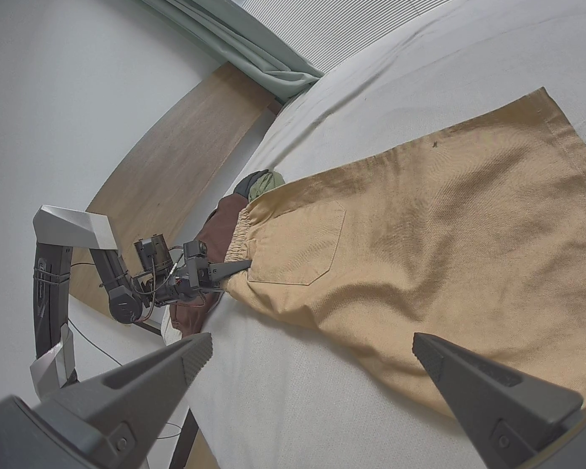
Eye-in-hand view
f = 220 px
> the depth at the point at (x=319, y=120) in m? Just the number.
0.568
> Tell me the distance from the viewpoint to the point at (x=119, y=140). Measure in m. Just the number.
0.807
> The point at (x=443, y=189) is how far from the camera in m? Just the number.
0.165
> How far is the point at (x=495, y=224) located from the point at (x=304, y=87) in m? Just the number.
1.300
> i need the depth for the point at (x=174, y=180)
Measure in m. Just the number.
0.921
> Is the point at (x=359, y=40) more remote from the camera than the point at (x=304, y=87)? True or false?
False.
